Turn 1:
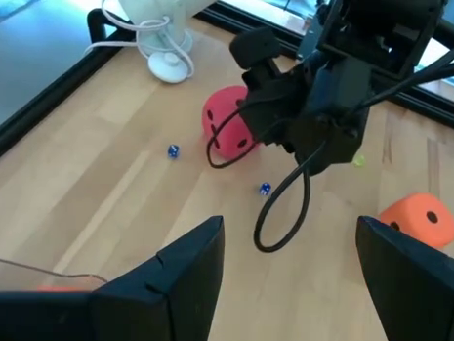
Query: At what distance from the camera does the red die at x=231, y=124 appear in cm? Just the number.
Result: 46.1
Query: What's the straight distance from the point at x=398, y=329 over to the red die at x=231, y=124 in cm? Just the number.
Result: 40.2
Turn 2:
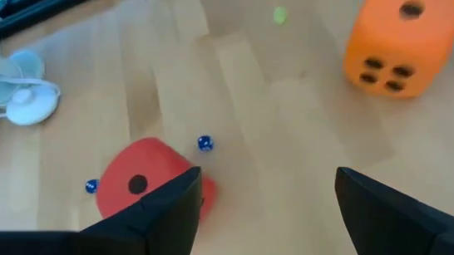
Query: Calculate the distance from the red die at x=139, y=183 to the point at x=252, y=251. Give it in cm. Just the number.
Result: 13.2
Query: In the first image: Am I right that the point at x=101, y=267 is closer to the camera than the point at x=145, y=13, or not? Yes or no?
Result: Yes
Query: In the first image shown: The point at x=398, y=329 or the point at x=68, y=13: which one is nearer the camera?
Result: point at x=398, y=329
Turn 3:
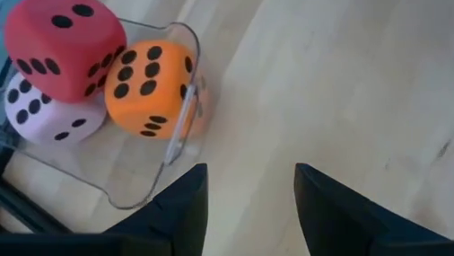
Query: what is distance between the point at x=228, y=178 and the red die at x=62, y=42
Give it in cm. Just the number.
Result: 22.6
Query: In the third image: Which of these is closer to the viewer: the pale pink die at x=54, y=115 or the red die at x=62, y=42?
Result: red die
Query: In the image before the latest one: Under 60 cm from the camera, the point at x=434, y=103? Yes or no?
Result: Yes
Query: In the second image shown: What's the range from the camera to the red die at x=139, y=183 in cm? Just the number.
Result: 23.5
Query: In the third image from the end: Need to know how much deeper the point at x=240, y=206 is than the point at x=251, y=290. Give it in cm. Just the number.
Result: 6.7
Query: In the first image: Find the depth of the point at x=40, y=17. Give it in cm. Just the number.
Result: 200.7
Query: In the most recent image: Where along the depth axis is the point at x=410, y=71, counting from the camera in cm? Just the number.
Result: 32.5
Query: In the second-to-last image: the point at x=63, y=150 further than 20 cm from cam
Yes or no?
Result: Yes
